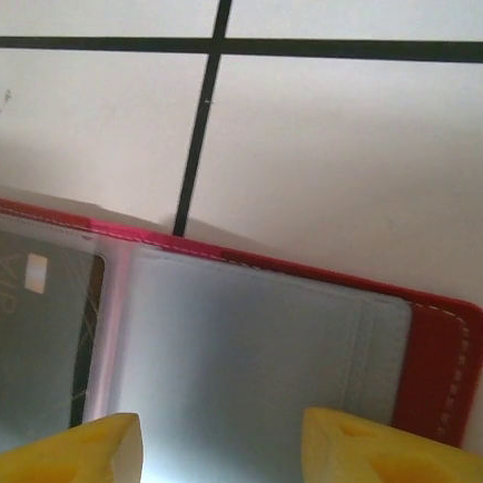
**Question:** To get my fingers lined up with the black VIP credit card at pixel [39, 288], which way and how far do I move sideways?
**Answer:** 5.5 cm to the left.

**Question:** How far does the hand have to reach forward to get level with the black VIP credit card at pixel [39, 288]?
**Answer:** I'd say 5.1 cm.

